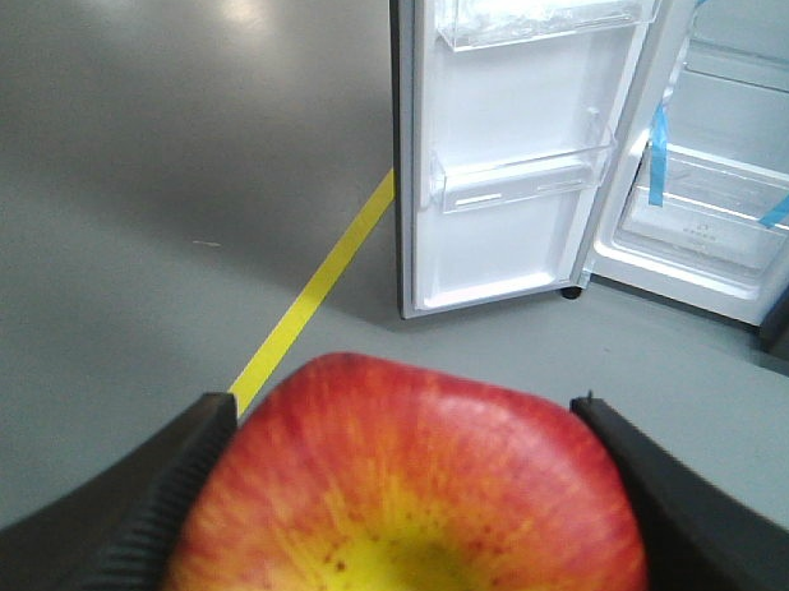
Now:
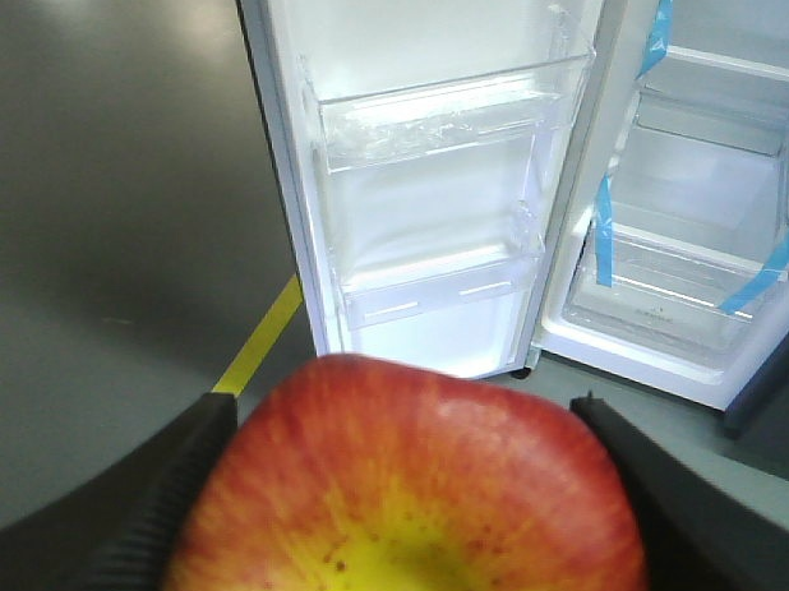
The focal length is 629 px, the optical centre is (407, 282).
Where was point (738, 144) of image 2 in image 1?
[777, 87]
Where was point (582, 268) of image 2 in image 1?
[637, 188]
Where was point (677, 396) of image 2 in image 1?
[714, 313]
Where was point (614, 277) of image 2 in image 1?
[666, 195]
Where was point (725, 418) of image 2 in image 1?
[759, 332]
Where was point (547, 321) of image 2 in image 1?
[599, 244]
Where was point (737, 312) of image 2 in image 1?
[776, 224]
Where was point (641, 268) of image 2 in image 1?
[690, 187]
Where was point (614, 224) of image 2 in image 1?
[669, 144]
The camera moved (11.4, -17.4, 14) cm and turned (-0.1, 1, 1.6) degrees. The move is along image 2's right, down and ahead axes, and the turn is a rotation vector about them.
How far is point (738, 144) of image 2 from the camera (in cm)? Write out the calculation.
Match in image 1: (777, 87)
Lens distortion: small
With the camera's turn undone = (777, 87) rotated by (0.1, -1, -1.6) degrees = (757, 78)
Parallax in y = 78 - 144 = -66 px
Pixels from centre = 78 - 282 = -204 px
Depth = (focal length × move down - pixels from centre × move ahead) / parallax = (629 × (-17.4) - (-204) × 14) / (-66) = (-10944.6 - (-2856)) / (-66) = -8088.6 / (-66) = 122.6 cm
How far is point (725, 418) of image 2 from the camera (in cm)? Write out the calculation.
Match in image 1: (759, 332)
Lens distortion: small
With the camera's turn undone = (759, 332) rotated by (0.1, -1, -1.6) degrees = (746, 321)
Parallax in y = 321 - 418 = -97 px
Pixels from centre = 321 - 282 = 39 px
Depth = (focal length × move down - pixels from centre × move ahead) / parallax = (629 × (-17.4) - 39 × 14) / (-97) = (-10944.6 - 546) / (-97) = -11490.6 / (-97) = 118.5 cm
